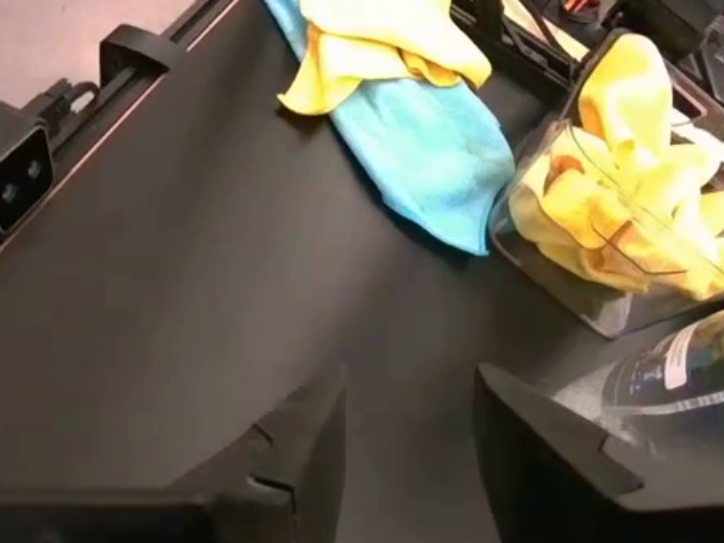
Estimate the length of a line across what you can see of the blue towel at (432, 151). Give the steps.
Actual span ~ 14.1 cm
Opposite edges: (372, 81), (487, 215)
Span in pixels = sqrt((487 - 372)**2 + (215 - 81)**2) = 177 px
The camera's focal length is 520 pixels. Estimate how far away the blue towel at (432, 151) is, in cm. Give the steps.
Distance from the camera = focal length * actual span / span in pixels = 520 * 14.1 / 177 = 41.4 cm
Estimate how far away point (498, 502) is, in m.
0.091
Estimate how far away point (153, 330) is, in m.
0.262
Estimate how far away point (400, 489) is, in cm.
27.9
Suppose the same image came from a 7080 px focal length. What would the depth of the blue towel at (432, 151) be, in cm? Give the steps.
Distance from the camera = focal length * actual span / span in pixels = 7080 * 14.1 / 177 = 564.0 cm
